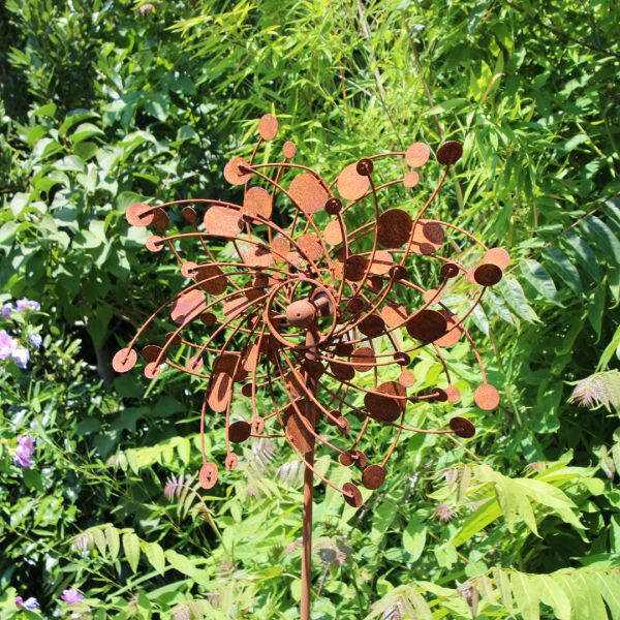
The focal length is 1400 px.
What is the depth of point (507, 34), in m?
2.919
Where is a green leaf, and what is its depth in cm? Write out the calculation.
Pixel: (414, 537)
Edge pixels: (412, 561), (415, 515)
Apparent size = √((415 − 412)² + (561 − 515)²) = 46 px
True size ≈ 8.8 cm
Depth = focal length × true size / apparent size = 1400 × 8.8 / 46 = 267.8 cm
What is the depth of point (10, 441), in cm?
313.0
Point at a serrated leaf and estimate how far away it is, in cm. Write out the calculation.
Pixel: (582, 254)
Edge pixels: (566, 234), (599, 281)
Apparent size = √((599 − 566)² + (281 − 234)²) = 57 px
True size ≈ 11.0 cm
Depth = focal length × true size / apparent size = 1400 × 11.0 / 57 = 270.2 cm
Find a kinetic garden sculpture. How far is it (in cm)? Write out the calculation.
Pixel: (315, 309)
Edge pixels: (303, 619), (352, 164)
Apparent size = √((352 − 303)² + (619 − 164)²) = 458 px
True size ≈ 65.4 cm
Depth = focal length × true size / apparent size = 1400 × 65.4 / 458 = 199.9 cm
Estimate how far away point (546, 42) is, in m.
3.047
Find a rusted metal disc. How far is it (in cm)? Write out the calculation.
Pixel: (427, 326)
Edge pixels: (407, 329), (446, 322)
Apparent size = √((446 − 407)² + (329 − 322)²) = 40 px
True size ≈ 5.4 cm
Depth = focal length × true size / apparent size = 1400 × 5.4 / 40 = 189.0 cm
